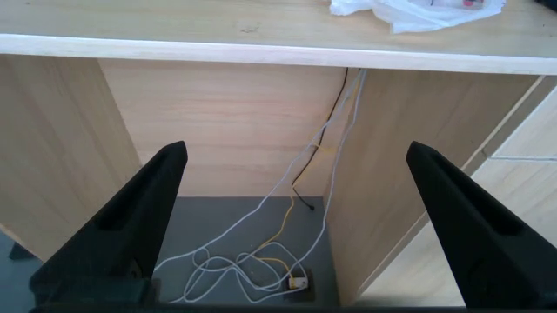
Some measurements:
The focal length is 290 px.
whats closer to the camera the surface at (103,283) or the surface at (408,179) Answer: the surface at (103,283)
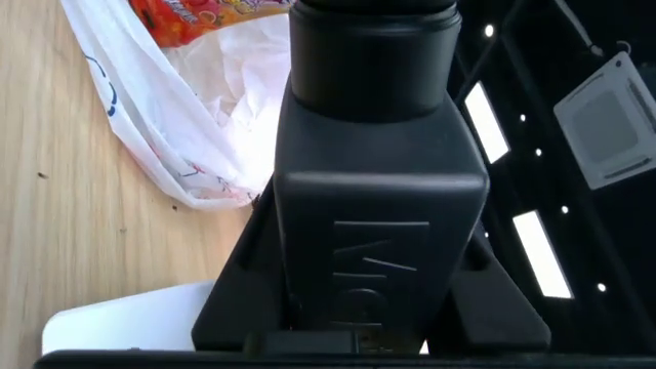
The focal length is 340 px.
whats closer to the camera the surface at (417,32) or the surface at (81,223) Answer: the surface at (417,32)
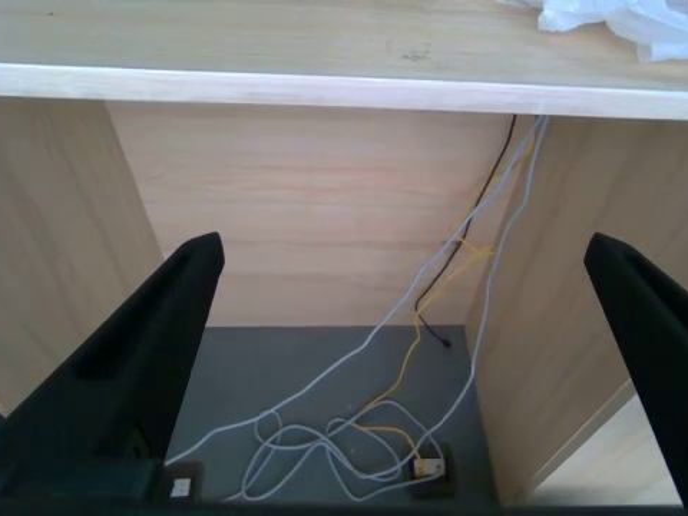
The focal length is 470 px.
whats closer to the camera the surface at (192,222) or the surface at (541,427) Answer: the surface at (541,427)
